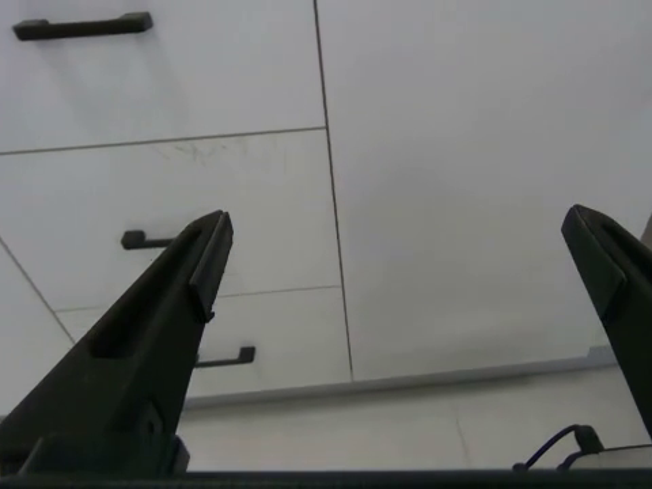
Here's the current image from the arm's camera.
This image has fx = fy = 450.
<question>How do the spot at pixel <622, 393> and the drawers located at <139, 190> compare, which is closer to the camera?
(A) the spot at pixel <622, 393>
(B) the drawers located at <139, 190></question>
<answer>(B)</answer>
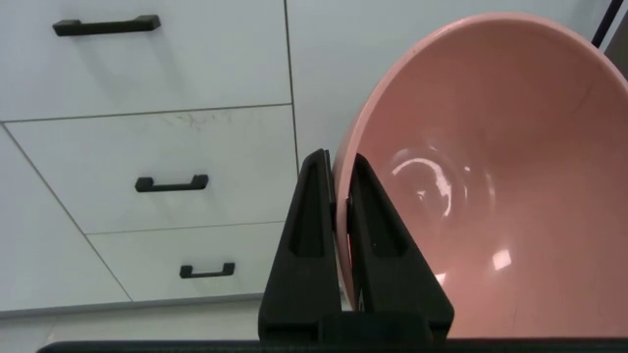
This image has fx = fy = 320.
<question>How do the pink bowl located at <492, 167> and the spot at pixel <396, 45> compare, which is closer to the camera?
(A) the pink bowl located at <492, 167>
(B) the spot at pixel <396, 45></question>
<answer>(A)</answer>
